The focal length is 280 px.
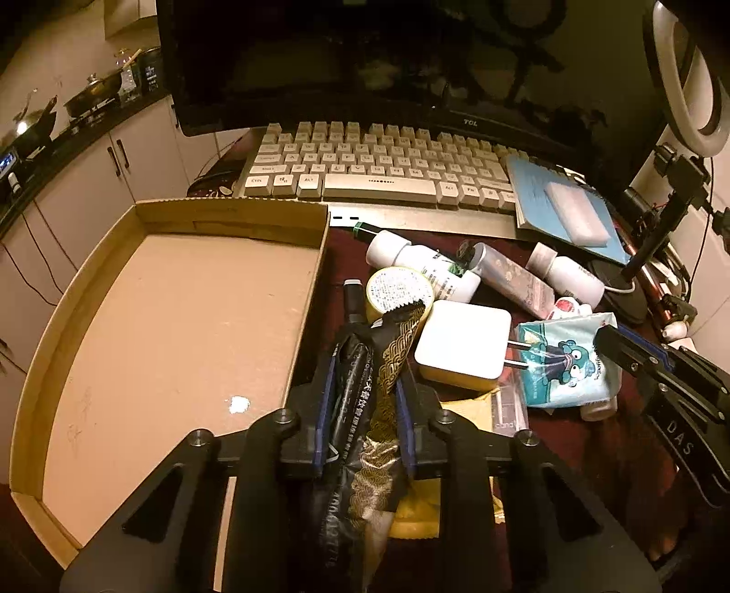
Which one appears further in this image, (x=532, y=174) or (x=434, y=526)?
(x=532, y=174)

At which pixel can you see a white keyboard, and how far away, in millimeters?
(365, 164), 258 millimeters

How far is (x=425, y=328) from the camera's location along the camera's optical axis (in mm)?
158

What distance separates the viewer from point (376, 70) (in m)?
0.228

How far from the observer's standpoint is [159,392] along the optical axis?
13.8 centimetres

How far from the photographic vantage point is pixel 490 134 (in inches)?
11.40

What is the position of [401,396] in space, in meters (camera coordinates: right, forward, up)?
(0.014, 0.094, -0.034)

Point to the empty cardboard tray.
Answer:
(182,319)

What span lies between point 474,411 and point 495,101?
13.20 inches

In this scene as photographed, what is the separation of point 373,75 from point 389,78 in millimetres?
18

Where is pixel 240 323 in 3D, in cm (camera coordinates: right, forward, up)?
(-8.2, 17.6, -1.6)

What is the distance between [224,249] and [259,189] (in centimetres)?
6.6

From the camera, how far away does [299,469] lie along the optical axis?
0.064 metres

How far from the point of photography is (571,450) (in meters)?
0.132

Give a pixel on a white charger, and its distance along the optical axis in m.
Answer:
[463,344], 0.147 m

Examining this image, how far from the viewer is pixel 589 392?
0.128m

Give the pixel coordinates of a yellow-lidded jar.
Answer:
(399,289)

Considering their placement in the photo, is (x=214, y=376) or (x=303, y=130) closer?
(x=214, y=376)

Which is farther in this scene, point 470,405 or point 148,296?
point 148,296

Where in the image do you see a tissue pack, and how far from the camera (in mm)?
[565, 360], 145 mm

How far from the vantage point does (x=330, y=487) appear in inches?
2.85

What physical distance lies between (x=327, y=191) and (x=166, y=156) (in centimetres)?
121.0

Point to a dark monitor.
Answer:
[365, 59]
